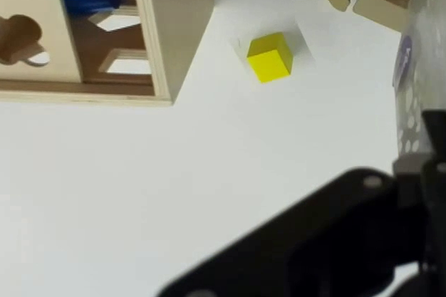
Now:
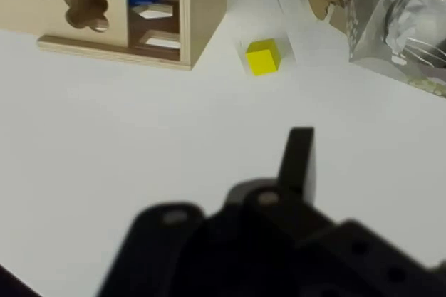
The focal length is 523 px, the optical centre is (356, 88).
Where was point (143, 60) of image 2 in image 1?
[104, 100]
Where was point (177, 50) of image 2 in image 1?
[150, 80]
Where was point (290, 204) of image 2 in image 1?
on the gripper
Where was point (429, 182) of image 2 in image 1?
out of view
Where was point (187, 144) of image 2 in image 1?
[189, 165]
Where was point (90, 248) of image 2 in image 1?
[98, 280]
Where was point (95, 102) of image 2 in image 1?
[70, 129]
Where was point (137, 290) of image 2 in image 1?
on the gripper
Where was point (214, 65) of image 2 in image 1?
[208, 73]
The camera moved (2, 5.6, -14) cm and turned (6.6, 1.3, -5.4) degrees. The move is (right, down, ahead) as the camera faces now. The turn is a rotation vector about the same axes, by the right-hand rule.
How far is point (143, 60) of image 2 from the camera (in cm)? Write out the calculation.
Same point in image 1: (104, 100)
Lens distortion: small
Corrected for the turn = (104, 100) rotated by (-6.6, -1.3, 5.4) degrees = (85, 136)
Disparity in y = 136 − 60 = 76 px
Pixels from centre = 136 − 88 = 48 px
Depth = (focal length × move down − pixels from centre × move ahead) / disparity = (523 × 5.6 − 48 × (-14)) / 76 = (2928.8 − (-672)) / 76 = 3600.8 / 76 = 47.4 cm
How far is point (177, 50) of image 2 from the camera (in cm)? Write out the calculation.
Same point in image 1: (150, 80)
Lens distortion: small
Corrected for the turn = (150, 80) rotated by (-6.6, -1.3, 5.4) degrees = (134, 120)
Disparity in y = 120 − 50 = 70 px
Pixels from centre = 120 − 88 = 32 px
Depth = (focal length × move down − pixels from centre × move ahead) / disparity = (523 × 5.6 − 32 × (-14)) / 70 = (2928.8 − (-448)) / 70 = 3376.8 / 70 = 48.2 cm
